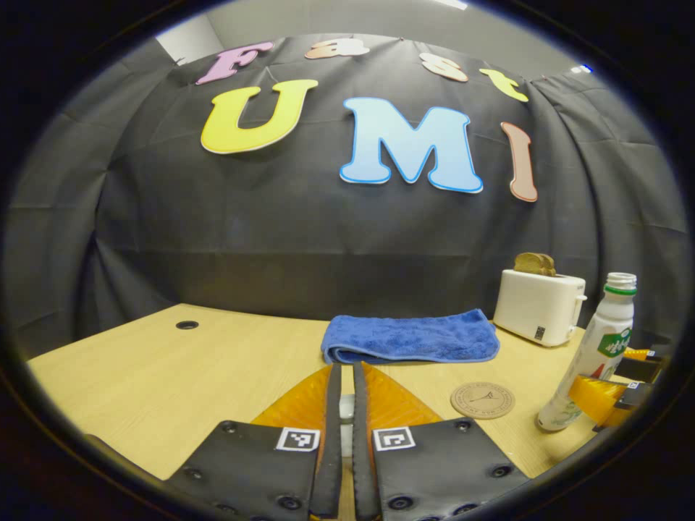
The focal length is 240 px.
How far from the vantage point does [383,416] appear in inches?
2.99

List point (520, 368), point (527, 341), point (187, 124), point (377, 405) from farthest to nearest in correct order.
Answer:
point (187, 124) > point (527, 341) > point (520, 368) > point (377, 405)

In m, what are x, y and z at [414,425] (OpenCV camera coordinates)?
(0.026, 0.073, 0.067)

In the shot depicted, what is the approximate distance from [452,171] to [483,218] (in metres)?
0.179

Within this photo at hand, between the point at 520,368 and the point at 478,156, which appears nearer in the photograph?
the point at 520,368

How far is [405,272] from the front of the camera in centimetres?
60.6

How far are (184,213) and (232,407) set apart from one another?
644 mm

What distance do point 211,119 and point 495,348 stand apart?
1.064 meters

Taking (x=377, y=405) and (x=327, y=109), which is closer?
(x=377, y=405)

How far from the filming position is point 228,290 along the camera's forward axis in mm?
622

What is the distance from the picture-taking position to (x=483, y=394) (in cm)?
23.9

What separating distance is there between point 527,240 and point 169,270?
116.3cm

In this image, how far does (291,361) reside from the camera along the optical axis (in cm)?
38.1

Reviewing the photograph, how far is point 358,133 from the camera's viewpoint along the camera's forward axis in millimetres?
597

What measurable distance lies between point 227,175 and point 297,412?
2.365 ft

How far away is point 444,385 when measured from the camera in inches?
11.55

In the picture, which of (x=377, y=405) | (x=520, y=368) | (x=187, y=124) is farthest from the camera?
(x=187, y=124)

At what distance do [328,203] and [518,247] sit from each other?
0.593m

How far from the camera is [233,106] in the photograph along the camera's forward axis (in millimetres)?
548

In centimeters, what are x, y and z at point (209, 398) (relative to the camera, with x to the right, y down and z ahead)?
(-18.7, 20.9, 22.0)

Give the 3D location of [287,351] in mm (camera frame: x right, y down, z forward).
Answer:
(-120, 204, 422)

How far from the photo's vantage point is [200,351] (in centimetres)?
35.4

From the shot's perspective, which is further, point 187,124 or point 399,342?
point 187,124
